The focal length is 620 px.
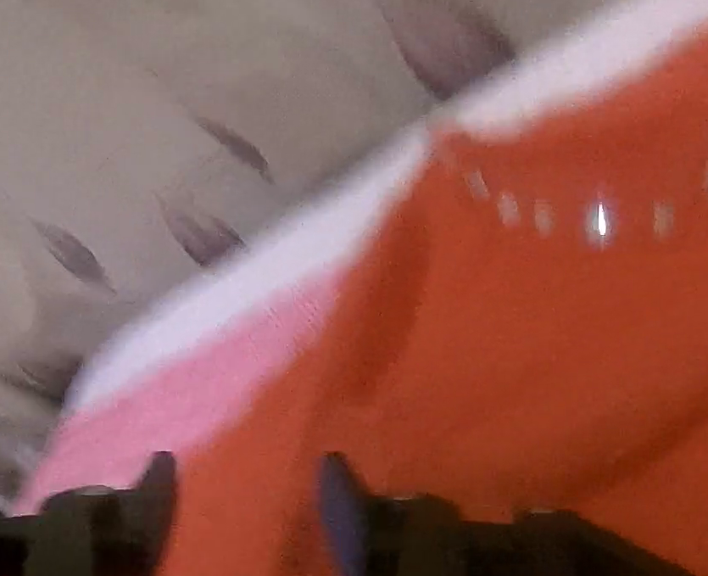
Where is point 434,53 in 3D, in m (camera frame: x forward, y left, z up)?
(0.301, -0.044, 0.118)

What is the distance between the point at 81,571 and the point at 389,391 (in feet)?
0.500

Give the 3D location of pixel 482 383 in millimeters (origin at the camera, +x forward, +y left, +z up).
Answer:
(179, -38, -27)

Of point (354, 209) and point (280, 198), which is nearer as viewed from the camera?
point (354, 209)

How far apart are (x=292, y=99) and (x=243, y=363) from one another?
147 mm

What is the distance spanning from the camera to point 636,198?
17.5 cm

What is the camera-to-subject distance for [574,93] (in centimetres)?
23.8

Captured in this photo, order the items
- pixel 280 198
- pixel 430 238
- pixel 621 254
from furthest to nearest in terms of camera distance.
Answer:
pixel 280 198
pixel 430 238
pixel 621 254

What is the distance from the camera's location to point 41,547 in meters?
0.068

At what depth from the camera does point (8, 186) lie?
43.6cm

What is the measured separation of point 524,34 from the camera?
28.1 cm

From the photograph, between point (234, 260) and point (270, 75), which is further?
point (234, 260)

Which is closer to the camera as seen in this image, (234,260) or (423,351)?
(423,351)

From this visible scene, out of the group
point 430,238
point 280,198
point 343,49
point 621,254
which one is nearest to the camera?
point 621,254

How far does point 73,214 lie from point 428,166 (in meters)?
0.311

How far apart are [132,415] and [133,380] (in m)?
0.053

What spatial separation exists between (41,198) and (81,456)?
8.25 inches

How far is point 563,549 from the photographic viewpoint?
0.260 ft

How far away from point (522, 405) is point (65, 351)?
546 mm

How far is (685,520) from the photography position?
0.358ft

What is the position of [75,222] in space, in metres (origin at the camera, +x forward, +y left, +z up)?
(0.457, 0.218, 0.054)

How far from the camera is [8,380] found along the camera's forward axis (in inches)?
23.42

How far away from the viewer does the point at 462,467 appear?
16.4 cm
